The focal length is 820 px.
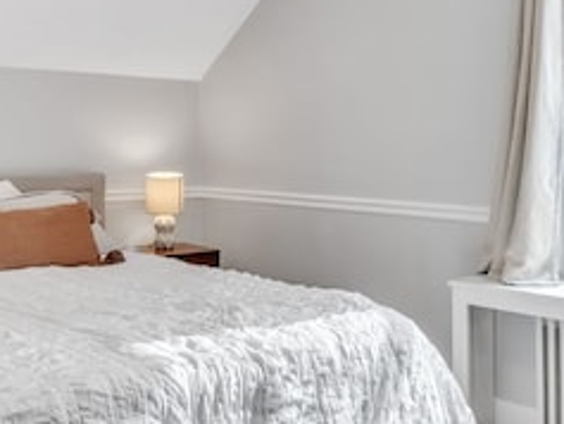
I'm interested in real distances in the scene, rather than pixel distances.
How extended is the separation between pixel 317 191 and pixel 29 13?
169 centimetres

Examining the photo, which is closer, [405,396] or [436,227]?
[405,396]

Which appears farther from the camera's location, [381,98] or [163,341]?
[381,98]

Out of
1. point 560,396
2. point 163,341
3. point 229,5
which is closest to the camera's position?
point 163,341

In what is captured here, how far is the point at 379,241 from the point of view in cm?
393

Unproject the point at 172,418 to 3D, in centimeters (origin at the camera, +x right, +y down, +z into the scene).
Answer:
(-25, 47, 188)

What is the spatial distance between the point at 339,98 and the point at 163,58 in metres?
1.11

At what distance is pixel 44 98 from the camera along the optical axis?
4189 mm

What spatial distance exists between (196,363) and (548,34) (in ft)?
6.42

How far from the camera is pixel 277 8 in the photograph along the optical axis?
439 centimetres

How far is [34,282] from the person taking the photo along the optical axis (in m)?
2.89

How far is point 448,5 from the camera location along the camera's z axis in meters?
3.58

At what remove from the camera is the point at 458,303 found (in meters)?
3.29

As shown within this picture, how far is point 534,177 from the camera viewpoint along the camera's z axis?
3.16 meters

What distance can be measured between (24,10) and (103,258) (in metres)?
1.29

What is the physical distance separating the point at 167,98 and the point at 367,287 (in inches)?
65.7

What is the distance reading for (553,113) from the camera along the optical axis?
3152 millimetres

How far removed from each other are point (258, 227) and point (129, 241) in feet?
2.41

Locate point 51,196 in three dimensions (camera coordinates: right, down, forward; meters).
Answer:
(-1.05, -0.07, 3.62)

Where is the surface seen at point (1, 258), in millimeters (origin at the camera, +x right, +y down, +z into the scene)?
(-1091, 179, 3097)

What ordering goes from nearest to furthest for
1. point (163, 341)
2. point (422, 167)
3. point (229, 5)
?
1. point (163, 341)
2. point (422, 167)
3. point (229, 5)

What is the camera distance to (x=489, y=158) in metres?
3.47
